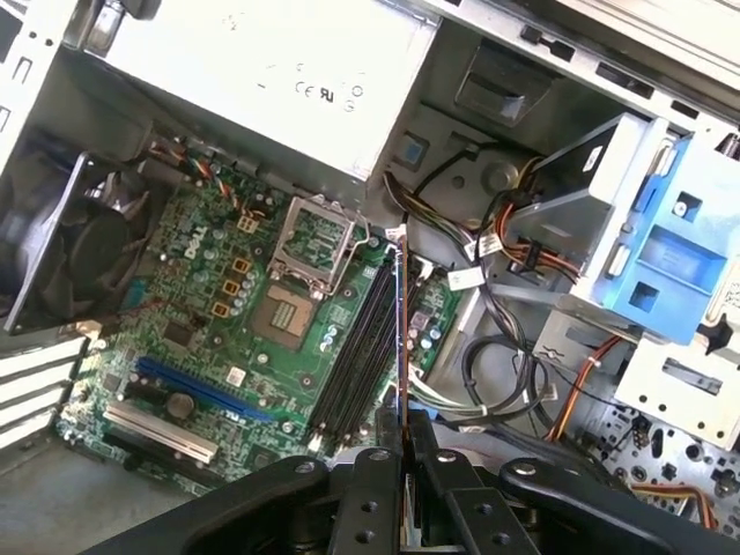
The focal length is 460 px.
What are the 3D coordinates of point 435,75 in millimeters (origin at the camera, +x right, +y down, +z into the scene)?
(40, -129, 285)

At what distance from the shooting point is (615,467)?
0.330 m

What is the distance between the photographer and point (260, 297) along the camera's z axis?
0.347 m

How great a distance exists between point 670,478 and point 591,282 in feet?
0.545

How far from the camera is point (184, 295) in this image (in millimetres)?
347

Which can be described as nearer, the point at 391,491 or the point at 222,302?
the point at 391,491

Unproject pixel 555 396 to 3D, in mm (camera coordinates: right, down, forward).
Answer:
(141, 87, 348)

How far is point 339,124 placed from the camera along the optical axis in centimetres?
20.4

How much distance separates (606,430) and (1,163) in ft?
1.354

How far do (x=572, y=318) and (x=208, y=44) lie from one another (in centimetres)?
27.0

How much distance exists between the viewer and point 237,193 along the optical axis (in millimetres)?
344

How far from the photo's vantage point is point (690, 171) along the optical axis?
0.640ft

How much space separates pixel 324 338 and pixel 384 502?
0.259 metres

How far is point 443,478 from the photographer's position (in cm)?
10.5

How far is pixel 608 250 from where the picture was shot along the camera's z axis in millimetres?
200

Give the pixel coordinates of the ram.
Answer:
(400, 335)

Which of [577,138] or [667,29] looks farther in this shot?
[577,138]

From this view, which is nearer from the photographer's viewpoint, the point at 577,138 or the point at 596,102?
the point at 596,102
